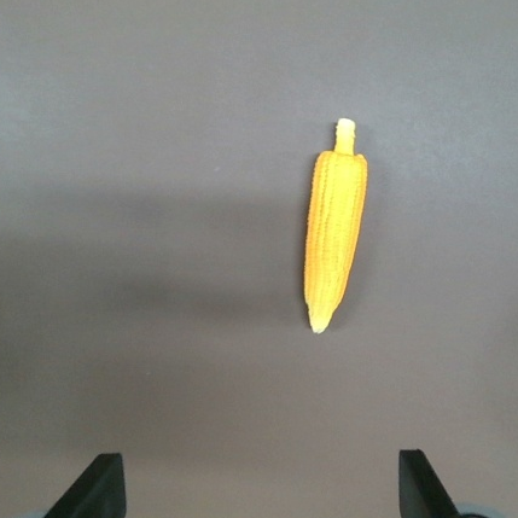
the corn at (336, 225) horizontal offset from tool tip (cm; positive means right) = 5
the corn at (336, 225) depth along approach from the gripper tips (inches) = 11
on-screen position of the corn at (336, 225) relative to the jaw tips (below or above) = above
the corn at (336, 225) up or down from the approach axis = up
